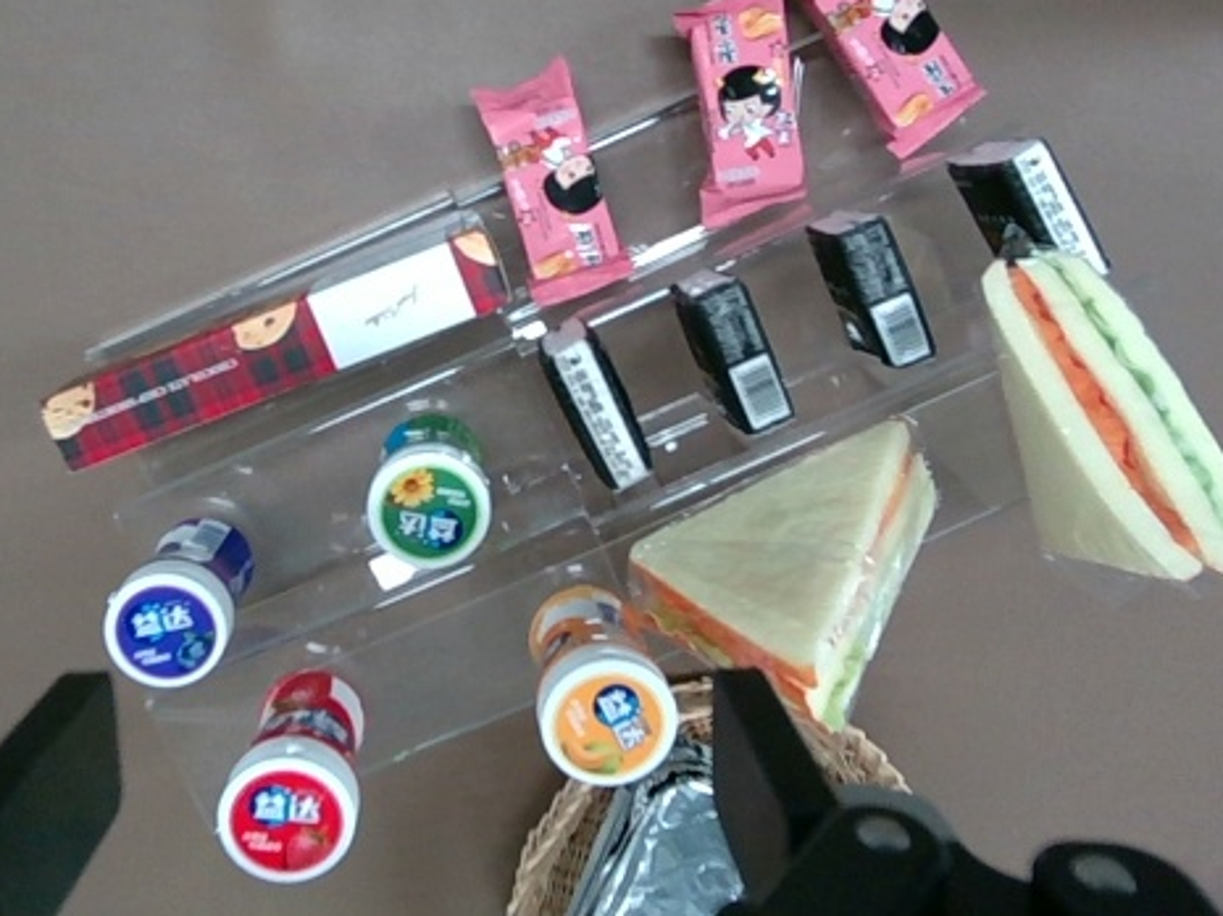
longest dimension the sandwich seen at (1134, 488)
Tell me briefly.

The length of the sandwich seen at (1134, 488) is about 14.5 cm.

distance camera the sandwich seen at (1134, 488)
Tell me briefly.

The distance from the camera to the sandwich seen at (1134, 488) is 39.7 cm.

